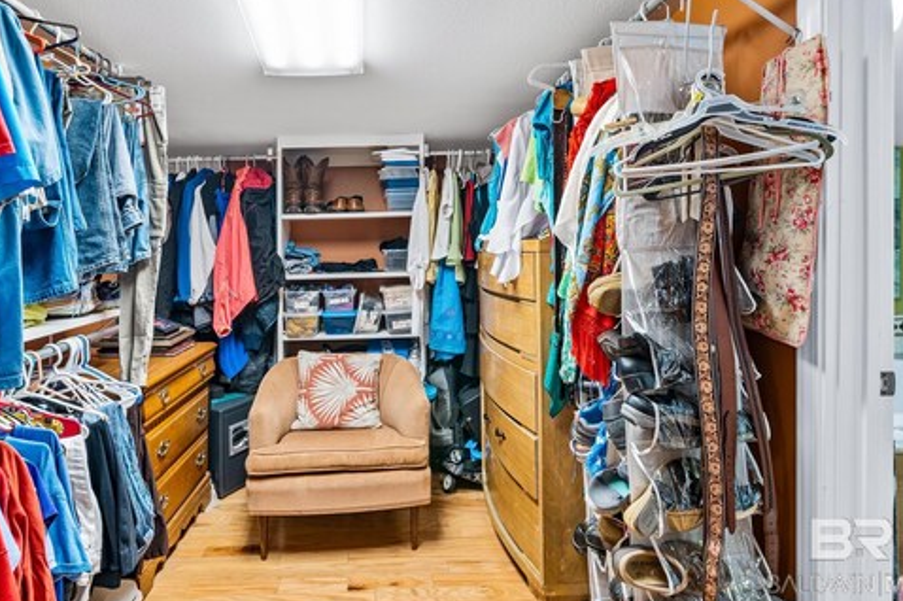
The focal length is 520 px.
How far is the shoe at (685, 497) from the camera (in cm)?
101.6
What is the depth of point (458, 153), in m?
3.133
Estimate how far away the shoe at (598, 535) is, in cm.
124.4
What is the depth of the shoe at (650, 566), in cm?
104.3
